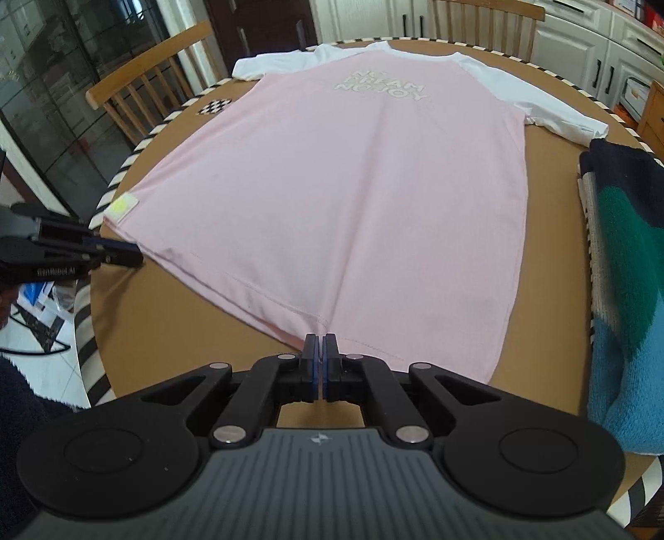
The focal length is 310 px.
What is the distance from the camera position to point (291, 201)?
0.922 feet

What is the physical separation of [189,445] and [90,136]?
2.43m

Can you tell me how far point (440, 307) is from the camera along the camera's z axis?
0.660 feet

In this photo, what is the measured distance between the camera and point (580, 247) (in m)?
0.21

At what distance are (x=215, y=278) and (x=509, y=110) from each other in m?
0.42

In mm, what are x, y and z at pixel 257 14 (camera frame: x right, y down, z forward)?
(-443, -1744, 1535)

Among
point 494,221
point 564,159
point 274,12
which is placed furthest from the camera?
point 274,12

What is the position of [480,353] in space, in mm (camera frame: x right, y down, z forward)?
(102, 52, 179)

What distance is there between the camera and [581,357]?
0.16 m

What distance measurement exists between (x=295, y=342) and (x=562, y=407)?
19.2 cm

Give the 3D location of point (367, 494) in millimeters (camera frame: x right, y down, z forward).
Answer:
(7, 36, 41)

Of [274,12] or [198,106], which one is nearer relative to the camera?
[198,106]

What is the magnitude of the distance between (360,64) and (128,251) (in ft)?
1.56

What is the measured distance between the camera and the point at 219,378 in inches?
3.24

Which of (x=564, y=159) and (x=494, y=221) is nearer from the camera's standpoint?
(x=494, y=221)

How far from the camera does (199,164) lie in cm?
35.0

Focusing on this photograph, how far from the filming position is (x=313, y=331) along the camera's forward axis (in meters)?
0.21

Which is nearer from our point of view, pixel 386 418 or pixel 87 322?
pixel 386 418

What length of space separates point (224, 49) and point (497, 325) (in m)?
2.55

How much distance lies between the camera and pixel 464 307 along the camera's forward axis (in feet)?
0.65

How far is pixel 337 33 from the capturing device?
3.737 ft

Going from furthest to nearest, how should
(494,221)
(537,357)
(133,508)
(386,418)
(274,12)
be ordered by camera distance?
(274,12) > (494,221) > (537,357) > (386,418) > (133,508)

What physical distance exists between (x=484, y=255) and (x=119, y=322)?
315 mm
